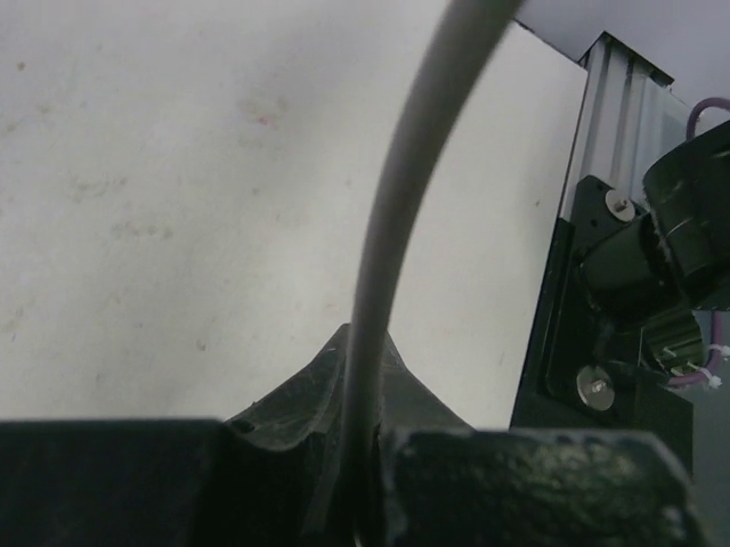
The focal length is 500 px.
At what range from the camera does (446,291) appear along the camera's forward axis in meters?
0.31

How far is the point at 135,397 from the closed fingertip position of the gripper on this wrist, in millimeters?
138

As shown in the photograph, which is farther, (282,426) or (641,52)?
(641,52)

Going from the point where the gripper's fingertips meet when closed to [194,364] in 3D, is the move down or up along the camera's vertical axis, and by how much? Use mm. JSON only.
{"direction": "down", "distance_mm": 26}

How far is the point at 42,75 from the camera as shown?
0.910 ft

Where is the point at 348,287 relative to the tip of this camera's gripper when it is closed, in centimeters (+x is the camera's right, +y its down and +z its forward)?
(-1.0, -1.0, 14.0)

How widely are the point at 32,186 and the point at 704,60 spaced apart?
0.59 metres

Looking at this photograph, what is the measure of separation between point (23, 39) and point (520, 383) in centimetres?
35.2

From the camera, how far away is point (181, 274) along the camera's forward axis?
260 millimetres

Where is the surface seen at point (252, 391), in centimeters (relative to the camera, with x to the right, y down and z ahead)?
(-5.6, 5.9, 24.8)

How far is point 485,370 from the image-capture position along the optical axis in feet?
0.98

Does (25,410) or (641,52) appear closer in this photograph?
(25,410)

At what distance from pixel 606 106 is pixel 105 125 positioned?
42.4 cm

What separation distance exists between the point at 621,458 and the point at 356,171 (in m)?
0.31

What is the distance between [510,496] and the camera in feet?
0.10

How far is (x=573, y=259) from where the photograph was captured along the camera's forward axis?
35.0 centimetres

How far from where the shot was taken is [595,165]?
418 millimetres

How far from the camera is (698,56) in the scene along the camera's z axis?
0.49 metres

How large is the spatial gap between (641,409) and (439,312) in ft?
0.52

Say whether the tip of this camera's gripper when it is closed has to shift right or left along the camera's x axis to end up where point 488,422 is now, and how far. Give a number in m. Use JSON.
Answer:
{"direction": "right", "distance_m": 0.072}

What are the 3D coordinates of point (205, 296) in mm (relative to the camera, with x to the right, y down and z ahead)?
(-82, 12, 259)

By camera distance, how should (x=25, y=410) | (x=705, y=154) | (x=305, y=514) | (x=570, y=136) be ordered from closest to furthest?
1. (x=305, y=514)
2. (x=25, y=410)
3. (x=705, y=154)
4. (x=570, y=136)

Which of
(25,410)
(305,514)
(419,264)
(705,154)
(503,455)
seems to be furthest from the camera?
(419,264)

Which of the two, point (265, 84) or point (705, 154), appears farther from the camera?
point (265, 84)

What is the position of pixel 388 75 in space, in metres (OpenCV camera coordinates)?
(0.018, -0.149, 0.373)

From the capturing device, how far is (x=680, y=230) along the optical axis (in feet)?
0.83

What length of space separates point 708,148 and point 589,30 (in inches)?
12.92
